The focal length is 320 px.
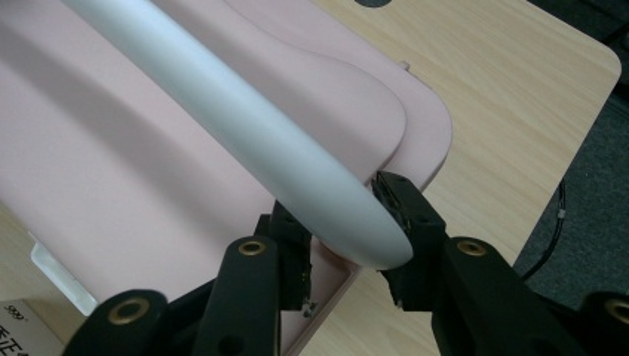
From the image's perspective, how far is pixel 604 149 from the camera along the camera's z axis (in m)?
0.987

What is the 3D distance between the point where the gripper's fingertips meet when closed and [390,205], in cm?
2.8

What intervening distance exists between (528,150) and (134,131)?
314mm

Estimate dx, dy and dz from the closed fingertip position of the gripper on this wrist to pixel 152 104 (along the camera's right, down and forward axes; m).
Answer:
(-0.070, -0.034, 0.008)

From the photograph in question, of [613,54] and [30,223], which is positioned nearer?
[30,223]

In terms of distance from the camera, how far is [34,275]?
0.851 feet

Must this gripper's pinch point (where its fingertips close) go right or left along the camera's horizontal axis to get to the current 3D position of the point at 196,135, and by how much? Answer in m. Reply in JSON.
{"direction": "left", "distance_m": 0.051}

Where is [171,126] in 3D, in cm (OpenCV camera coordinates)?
(-5.2, -1.8, 11.7)

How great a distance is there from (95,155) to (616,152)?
1.334 meters

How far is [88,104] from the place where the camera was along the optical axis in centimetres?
12.0

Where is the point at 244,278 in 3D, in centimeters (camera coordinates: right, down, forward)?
(-1.3, 1.9, 6.0)

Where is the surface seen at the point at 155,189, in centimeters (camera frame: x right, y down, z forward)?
(-5.3, 0.4, 10.7)

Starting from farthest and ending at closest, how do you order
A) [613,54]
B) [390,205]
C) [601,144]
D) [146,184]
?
[601,144]
[613,54]
[146,184]
[390,205]

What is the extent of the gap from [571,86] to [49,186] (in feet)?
1.321

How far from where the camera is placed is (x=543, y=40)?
1.051 feet

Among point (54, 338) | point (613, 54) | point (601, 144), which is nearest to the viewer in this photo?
point (54, 338)

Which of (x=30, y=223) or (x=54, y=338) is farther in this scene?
(x=54, y=338)

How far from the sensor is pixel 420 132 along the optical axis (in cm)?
13.7

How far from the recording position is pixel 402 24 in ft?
1.057

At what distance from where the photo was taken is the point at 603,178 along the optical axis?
0.963 metres

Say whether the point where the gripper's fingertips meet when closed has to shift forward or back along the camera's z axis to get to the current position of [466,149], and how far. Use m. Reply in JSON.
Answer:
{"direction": "forward", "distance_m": 0.178}

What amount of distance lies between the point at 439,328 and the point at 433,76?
286 millimetres

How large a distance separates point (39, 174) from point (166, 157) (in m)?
0.042

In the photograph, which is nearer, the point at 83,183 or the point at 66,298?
the point at 83,183

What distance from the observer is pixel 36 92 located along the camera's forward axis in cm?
12.1

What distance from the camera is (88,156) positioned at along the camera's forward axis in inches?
4.37

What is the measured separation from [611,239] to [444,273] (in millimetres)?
1197
